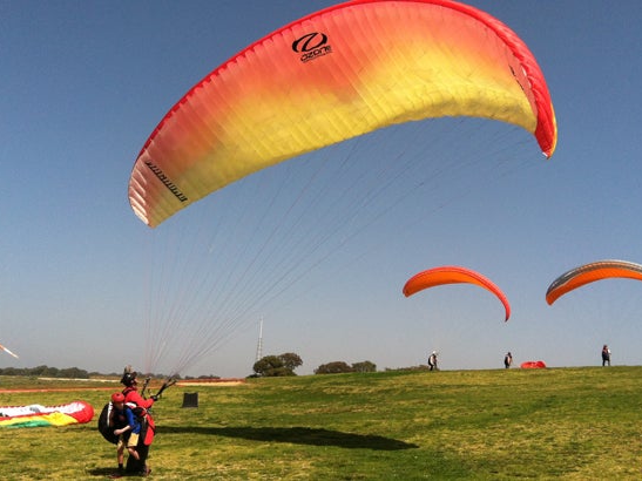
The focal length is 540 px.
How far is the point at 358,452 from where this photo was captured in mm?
10540

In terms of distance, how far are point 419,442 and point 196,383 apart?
73.6ft

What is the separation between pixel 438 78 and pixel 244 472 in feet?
25.7

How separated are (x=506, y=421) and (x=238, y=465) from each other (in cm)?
708

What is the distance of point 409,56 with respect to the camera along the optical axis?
33.1ft

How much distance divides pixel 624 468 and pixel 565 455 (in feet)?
3.67

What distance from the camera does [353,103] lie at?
10.9 metres

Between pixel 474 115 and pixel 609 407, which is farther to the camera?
pixel 609 407

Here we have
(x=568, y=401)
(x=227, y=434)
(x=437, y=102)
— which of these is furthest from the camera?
(x=568, y=401)

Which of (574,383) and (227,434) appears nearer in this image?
(227,434)

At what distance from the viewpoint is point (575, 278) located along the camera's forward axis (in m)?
27.2

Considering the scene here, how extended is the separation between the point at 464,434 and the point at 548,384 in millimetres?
9610

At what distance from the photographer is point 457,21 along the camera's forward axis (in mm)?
9336

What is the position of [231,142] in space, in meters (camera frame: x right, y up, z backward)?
(-1.85, 2.03, -11.21)

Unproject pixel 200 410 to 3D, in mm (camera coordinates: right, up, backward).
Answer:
(-4185, -5864, -18672)

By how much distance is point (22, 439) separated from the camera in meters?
12.5

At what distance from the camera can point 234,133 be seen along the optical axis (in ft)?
36.3

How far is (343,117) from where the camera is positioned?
11058 mm

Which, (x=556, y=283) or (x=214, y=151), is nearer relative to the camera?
(x=214, y=151)

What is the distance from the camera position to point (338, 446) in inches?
442

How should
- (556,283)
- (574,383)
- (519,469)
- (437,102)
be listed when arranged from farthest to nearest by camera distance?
(556,283) → (574,383) → (437,102) → (519,469)

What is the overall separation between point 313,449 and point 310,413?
21.6ft

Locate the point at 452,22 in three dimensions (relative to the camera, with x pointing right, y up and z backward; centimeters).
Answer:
(226, 376, -940)
